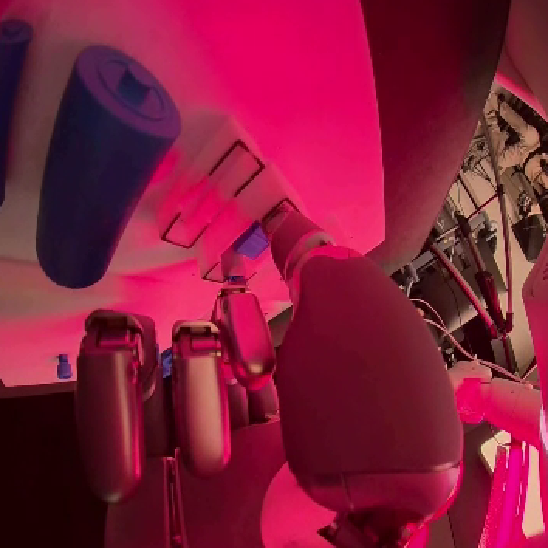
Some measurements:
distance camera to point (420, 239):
40.0 cm
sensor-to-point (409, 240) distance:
36.5 cm
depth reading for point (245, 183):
9.3 cm
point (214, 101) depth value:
7.1 cm
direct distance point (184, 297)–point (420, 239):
47.2 cm
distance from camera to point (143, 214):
9.4 cm
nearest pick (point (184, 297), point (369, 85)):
point (369, 85)
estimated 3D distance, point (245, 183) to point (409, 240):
39.3 cm
